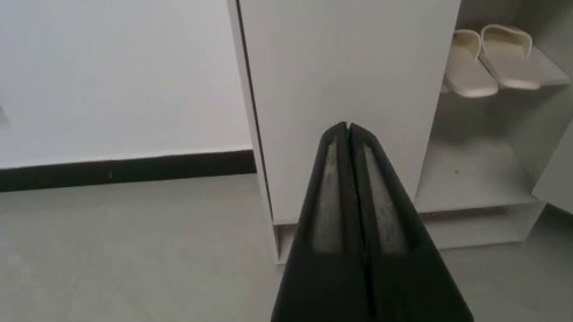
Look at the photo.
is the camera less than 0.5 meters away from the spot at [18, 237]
no

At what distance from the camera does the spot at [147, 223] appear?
0.921 meters

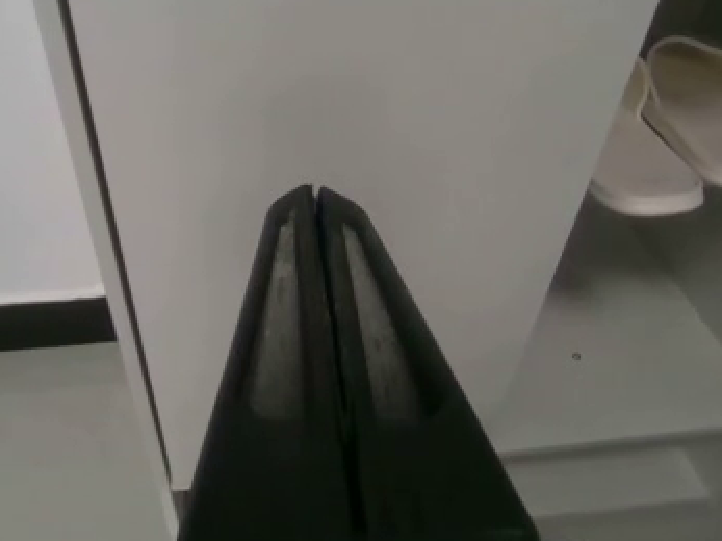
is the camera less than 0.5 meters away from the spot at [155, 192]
yes

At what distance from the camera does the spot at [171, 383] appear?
0.418 meters

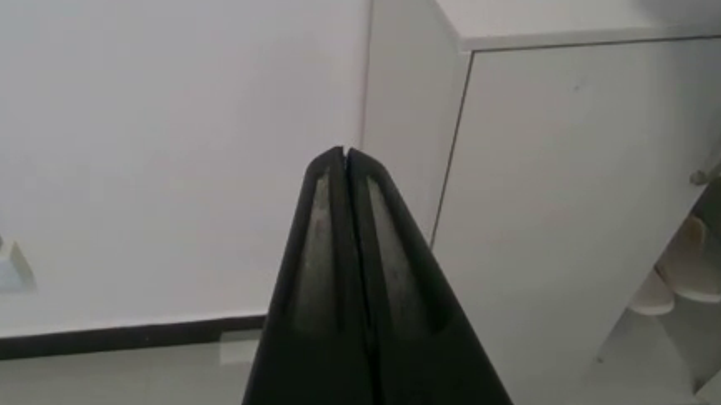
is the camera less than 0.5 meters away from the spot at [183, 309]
no

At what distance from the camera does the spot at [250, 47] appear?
0.673 meters

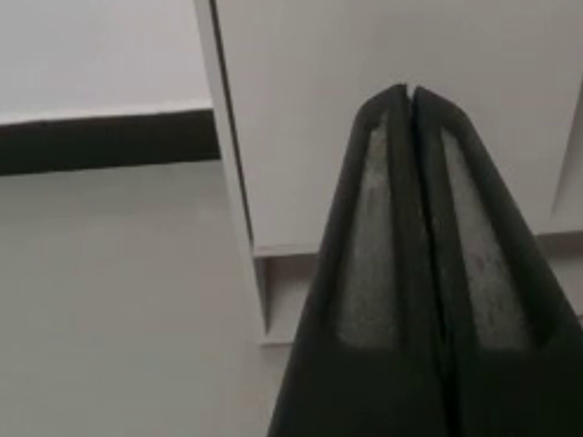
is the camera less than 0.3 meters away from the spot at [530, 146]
no

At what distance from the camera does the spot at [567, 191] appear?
0.695 meters

